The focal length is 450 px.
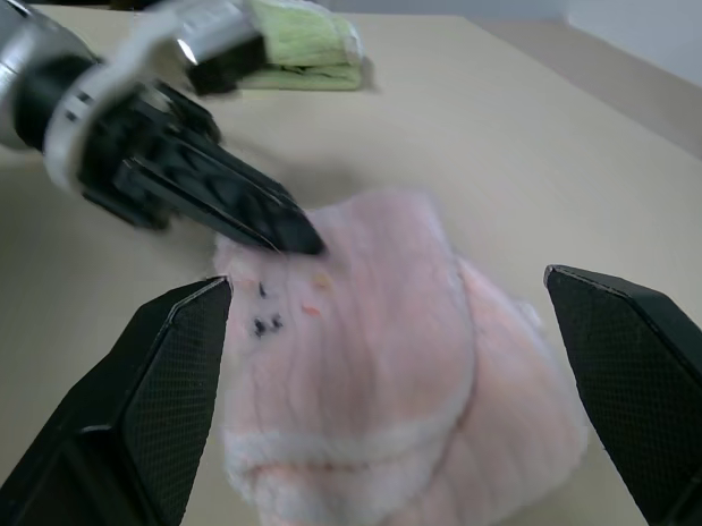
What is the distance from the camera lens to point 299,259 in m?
0.20

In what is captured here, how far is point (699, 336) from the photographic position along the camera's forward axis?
0.220 feet

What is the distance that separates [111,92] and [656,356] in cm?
20.0

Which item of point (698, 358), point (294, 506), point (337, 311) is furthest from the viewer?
point (337, 311)

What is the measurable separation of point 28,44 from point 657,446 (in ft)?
0.80

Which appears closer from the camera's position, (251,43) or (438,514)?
(438,514)

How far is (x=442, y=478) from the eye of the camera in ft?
0.49

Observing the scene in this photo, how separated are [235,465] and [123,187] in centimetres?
11.8

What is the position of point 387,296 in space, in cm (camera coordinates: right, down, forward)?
(1.5, 1.4, 18.8)

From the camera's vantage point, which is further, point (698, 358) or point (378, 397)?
point (378, 397)

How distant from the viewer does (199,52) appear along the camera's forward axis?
19.1 centimetres

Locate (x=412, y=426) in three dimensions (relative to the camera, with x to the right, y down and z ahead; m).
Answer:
(0.021, 0.055, 0.150)

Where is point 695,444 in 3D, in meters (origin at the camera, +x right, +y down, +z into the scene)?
(0.047, 0.025, 0.061)

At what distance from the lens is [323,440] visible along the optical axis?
14.2 centimetres

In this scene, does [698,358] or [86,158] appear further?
[86,158]

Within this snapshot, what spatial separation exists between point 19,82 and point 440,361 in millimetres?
201

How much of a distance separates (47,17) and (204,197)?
110 millimetres

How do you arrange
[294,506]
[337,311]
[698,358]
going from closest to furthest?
[698,358]
[294,506]
[337,311]

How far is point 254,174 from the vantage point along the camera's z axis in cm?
19.0

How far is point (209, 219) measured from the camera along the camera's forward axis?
0.598ft

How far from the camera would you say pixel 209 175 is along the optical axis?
18.1 centimetres

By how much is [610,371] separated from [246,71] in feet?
0.63

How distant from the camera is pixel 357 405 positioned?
152 mm
